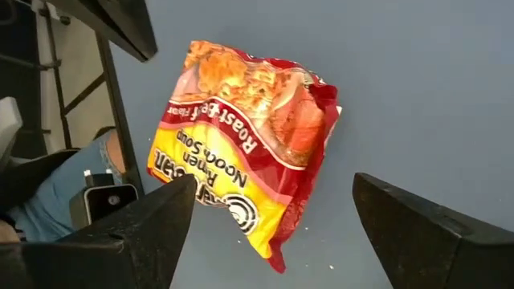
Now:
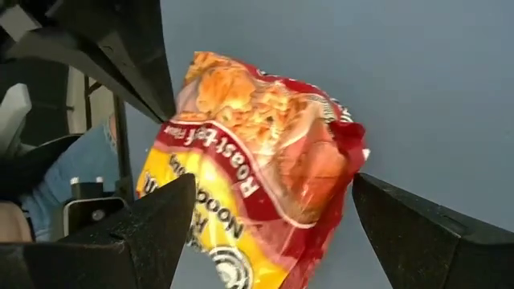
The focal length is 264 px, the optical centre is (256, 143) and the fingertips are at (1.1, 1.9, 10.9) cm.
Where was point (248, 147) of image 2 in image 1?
[246, 114]
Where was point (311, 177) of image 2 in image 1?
[298, 127]
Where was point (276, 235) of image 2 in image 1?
[274, 179]
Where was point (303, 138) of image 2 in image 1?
[290, 101]
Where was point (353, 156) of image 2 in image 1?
[329, 111]
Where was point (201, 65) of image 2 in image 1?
[198, 53]
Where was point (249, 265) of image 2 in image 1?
[254, 206]
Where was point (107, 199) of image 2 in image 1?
[119, 186]
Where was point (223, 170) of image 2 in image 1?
[227, 135]
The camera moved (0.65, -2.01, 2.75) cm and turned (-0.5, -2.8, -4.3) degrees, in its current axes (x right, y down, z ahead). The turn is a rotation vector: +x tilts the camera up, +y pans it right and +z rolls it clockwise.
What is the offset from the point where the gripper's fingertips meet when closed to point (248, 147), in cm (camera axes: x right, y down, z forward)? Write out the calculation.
Match in image 1: (246, 114)
Lens distortion: small
Without the rotation = (246, 114) rotated by (0.5, 2.8, 4.3) degrees = (261, 111)
Parallax in y = 111 − 147 = -36 px
Pixels from centre = 111 − 143 = -32 px
Depth = (focal length × move down − pixels from centre × move ahead) ÷ parallax = (264 × (-2.01) − (-32) × 2.75) ÷ (-36) = (-530.64 − (-88)) ÷ (-36) = -442.64 ÷ (-36) = 12.3 cm
Right of the camera = (x − centre x) × depth ÷ focal length = (248 − 256) × 12.3 ÷ 264 = -0.4 cm
Down from the camera = (y − centre y) × depth ÷ focal length = (147 − 143) × 12.3 ÷ 264 = 0.2 cm
From the fingertips = (right, down, depth) − fingertips = (-0.4, 0.2, 12.3) − (1.1, 1.9, 10.9) = (-1.5, -1.7, 1.4) cm
Is that point where the fingertips would close? no
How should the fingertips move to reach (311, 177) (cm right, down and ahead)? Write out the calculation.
Match in image 1: (298, 127)
Lens distortion: small
Without the rotation = (298, 127) rotated by (0.5, 2.8, 4.3) degrees = (313, 128)
Parallax in y = 128 − 177 = -49 px
Pixels from centre = 128 − 143 = -15 px
Depth = (focal length × move down − pixels from centre × move ahead) ÷ parallax = (264 × (-2.01) − (-15) × 2.75) ÷ (-49) = (-530.64 − (-41.25)) ÷ (-49) = -489.39 ÷ (-49) = 10.0 cm
Right of the camera = (x − centre x) × depth ÷ focal length = (311 − 256) × 10.0 ÷ 264 = 2.1 cm
Down from the camera = (y − centre y) × depth ÷ focal length = (177 − 143) × 10.0 ÷ 264 = 1.3 cm
From the fingertips = (right, down, depth) − fingertips = (2.1, 1.3, 10.0) − (1.1, 1.9, 10.9) = (1.0, -0.6, -0.9) cm
Is that point where the fingertips would close? yes
